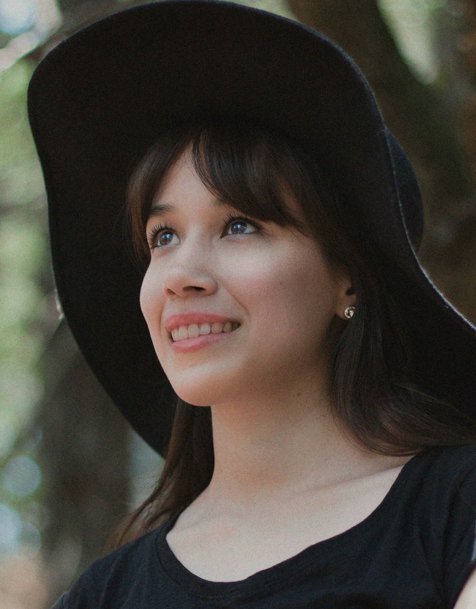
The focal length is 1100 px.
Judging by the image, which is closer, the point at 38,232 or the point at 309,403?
the point at 309,403

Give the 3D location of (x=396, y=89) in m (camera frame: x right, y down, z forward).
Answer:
(0.47, -0.64, 3.30)

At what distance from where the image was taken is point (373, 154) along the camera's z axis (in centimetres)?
201

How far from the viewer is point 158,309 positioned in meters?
2.19

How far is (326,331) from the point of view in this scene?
7.31 feet

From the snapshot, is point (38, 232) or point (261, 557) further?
point (38, 232)

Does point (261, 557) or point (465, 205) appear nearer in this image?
point (261, 557)

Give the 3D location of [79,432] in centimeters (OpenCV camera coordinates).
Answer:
(-64, 51, 438)

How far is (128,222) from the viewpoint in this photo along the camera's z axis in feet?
8.30

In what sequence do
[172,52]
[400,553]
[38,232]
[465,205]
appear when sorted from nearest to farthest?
1. [400,553]
2. [172,52]
3. [465,205]
4. [38,232]

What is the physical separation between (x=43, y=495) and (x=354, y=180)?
2771 mm

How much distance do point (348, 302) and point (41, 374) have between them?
253cm

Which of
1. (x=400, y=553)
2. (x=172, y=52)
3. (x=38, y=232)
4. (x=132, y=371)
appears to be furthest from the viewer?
(x=38, y=232)

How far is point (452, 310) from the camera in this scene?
6.95ft

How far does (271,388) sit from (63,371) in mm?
2199

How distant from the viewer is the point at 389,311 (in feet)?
7.38

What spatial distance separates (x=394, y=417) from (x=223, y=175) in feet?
1.88

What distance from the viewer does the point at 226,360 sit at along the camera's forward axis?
208cm

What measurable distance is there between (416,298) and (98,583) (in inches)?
36.0

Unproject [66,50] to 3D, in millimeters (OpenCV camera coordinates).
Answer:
(-363, -537, 2307)

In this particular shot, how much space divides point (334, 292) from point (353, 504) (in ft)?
1.43

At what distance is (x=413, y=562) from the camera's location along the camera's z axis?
1.85 metres

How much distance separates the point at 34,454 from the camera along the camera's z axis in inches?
180
